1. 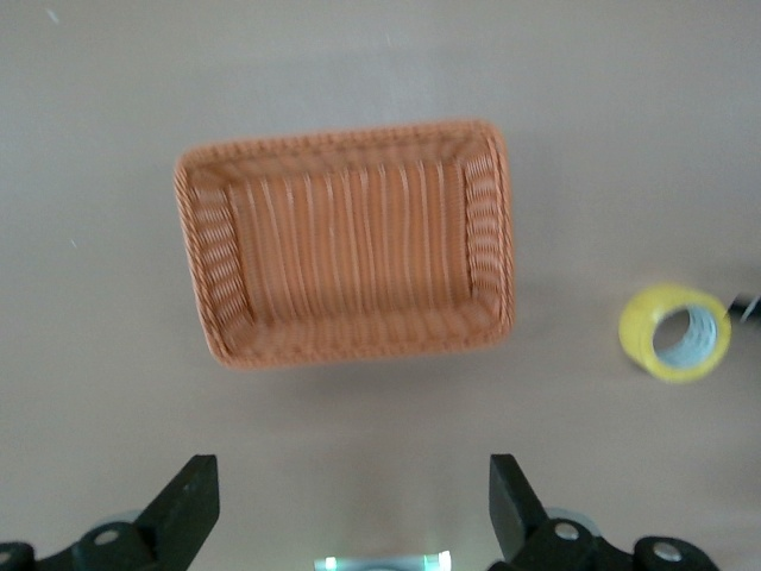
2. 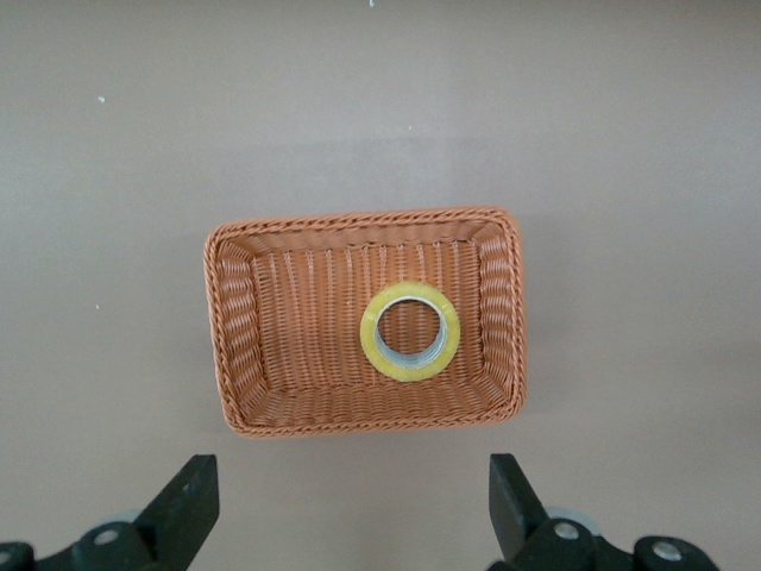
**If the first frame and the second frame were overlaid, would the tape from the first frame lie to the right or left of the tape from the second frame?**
right

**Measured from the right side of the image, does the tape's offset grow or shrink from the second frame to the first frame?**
shrink

